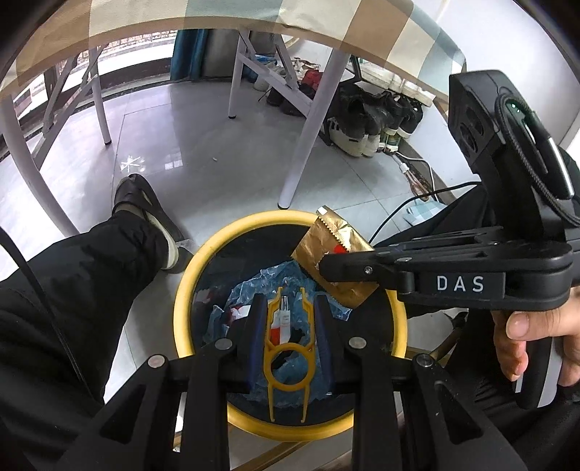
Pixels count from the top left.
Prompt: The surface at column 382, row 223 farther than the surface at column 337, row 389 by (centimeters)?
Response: ~57.9 cm

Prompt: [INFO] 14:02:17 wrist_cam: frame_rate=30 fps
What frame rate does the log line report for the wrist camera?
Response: The log line reports a frame rate of 30 fps.

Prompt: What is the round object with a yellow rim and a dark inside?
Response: It is an open bin with a plastic bag and some litter in it.

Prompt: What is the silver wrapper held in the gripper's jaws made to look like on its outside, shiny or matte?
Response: The wrapper at the gripper is gold rather than silver, and it looks shiny.

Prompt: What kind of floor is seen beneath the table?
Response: It is a smooth, shiny, light grey tiled floor.

